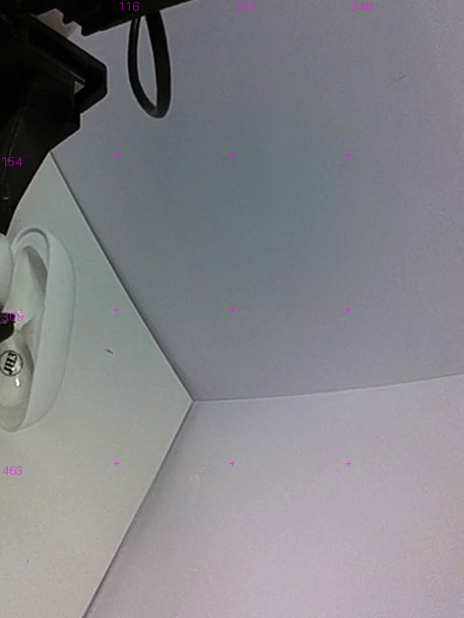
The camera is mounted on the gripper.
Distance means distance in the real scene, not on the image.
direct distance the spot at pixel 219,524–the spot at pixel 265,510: 2.5 in
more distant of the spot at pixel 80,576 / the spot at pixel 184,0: the spot at pixel 80,576
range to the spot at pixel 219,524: 21.2 in
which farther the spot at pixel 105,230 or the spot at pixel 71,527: the spot at pixel 105,230
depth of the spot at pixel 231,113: 17.1 in
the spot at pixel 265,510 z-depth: 20.9 in
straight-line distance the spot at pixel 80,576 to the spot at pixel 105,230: 18.4 in
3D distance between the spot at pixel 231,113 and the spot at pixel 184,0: 14.5 in
